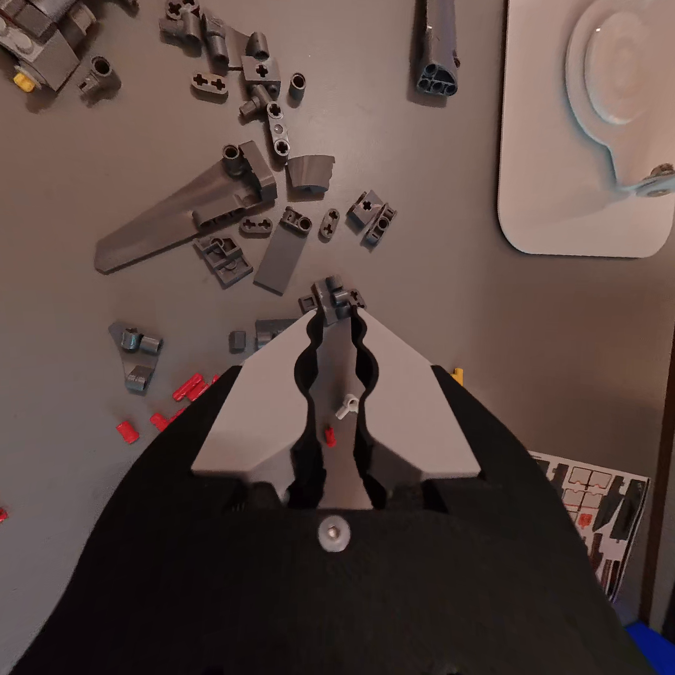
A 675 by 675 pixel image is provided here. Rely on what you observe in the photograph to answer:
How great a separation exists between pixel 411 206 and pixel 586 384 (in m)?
0.198

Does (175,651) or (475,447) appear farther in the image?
(475,447)

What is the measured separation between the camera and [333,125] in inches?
5.76

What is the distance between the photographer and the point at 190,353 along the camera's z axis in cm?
14.0

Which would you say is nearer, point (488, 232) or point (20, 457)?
point (20, 457)

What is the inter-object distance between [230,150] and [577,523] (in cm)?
36.2

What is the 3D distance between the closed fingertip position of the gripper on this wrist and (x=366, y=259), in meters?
0.034

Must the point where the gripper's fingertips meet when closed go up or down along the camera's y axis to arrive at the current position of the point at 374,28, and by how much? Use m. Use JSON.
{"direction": "up", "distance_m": 0.145}

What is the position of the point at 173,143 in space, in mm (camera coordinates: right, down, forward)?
(-74, -87, 128)

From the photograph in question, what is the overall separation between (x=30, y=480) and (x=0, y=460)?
1.5cm

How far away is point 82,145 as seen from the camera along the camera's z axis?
119 mm

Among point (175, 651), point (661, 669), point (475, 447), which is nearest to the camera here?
point (175, 651)

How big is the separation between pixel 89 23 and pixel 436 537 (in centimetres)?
20.5

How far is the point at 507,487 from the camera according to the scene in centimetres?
6.0

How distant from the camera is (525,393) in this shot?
20.5 centimetres

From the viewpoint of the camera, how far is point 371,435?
0.234 ft

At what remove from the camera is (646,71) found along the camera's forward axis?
18.5 centimetres

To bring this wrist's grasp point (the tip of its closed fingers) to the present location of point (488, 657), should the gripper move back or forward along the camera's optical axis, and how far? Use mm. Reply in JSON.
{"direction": "back", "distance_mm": 115}

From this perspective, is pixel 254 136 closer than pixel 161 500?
No

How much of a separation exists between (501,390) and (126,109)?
0.258m

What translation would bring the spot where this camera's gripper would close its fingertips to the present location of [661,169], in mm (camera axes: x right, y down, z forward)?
(206, -92, 28)

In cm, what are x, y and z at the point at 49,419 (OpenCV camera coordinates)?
(-12.9, 3.7, 12.6)

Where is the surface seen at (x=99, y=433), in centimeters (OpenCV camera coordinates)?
(-11.1, 4.5, 13.3)

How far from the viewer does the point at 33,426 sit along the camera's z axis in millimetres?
125

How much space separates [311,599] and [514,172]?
22.6 centimetres

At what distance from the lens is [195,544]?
48 millimetres

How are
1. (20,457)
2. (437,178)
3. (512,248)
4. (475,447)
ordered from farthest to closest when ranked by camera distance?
(512,248), (437,178), (20,457), (475,447)
